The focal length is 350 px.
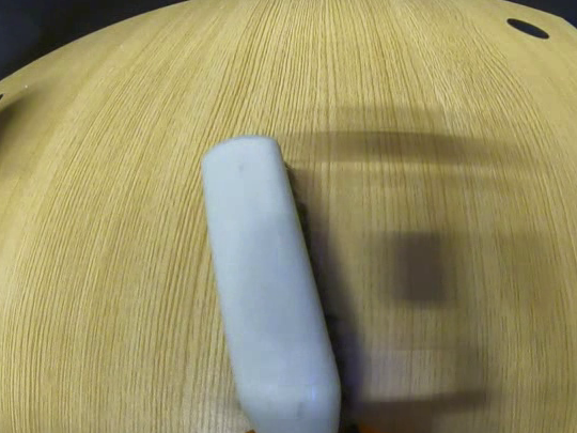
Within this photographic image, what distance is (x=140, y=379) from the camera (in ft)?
0.46

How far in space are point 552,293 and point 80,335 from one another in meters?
0.26

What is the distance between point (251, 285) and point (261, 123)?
0.453 feet

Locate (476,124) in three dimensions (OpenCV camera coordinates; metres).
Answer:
(0.115, -0.072, 0.187)

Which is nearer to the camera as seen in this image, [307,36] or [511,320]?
[511,320]

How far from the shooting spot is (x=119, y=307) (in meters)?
0.16

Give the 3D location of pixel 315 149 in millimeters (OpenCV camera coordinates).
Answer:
(15, -44, 191)

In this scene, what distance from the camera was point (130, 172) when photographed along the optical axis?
20.6 centimetres

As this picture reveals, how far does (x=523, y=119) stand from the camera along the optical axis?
0.610 feet

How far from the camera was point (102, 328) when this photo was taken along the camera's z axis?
15.6 centimetres

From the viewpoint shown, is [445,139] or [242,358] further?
[445,139]

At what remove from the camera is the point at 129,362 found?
5.70 inches

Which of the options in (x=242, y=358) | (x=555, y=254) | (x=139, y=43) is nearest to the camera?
(x=242, y=358)

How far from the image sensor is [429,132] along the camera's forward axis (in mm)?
187

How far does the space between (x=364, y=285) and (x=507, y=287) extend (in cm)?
7.2

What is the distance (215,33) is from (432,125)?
233mm

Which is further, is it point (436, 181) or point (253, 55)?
point (253, 55)

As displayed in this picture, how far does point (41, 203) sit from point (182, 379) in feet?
0.62

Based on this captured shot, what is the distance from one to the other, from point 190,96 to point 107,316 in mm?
180

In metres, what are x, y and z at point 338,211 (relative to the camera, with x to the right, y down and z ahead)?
(0.025, -0.003, 0.170)

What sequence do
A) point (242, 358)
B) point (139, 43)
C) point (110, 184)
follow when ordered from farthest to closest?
point (139, 43), point (110, 184), point (242, 358)

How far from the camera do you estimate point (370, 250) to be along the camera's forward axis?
0.16 meters

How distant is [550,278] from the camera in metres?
0.14
